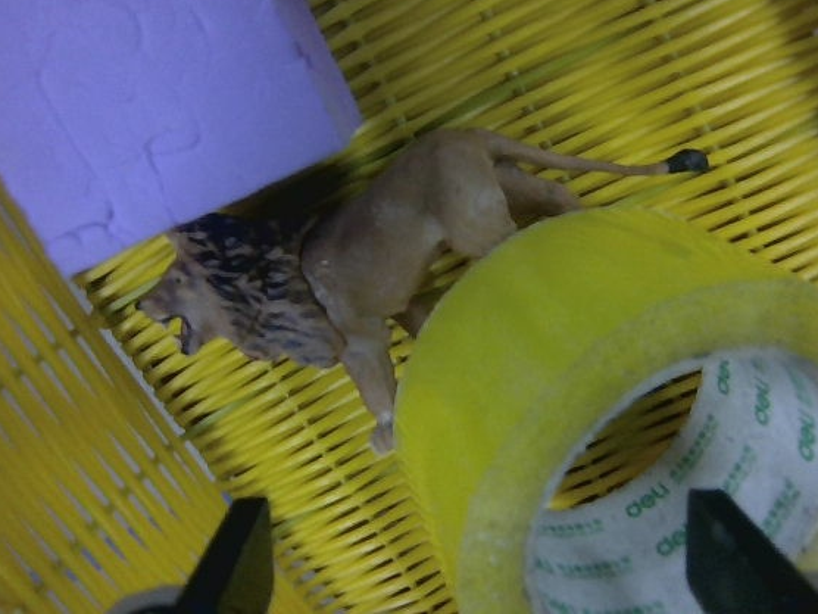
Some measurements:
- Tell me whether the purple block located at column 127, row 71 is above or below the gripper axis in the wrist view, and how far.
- 9.6cm up.
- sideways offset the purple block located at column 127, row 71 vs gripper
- 6.5cm to the left.
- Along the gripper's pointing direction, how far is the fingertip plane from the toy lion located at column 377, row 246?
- 0.9cm.
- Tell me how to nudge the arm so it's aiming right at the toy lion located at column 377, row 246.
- 2.3cm to the left / 6.1cm up.
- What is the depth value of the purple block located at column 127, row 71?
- 12.2cm.
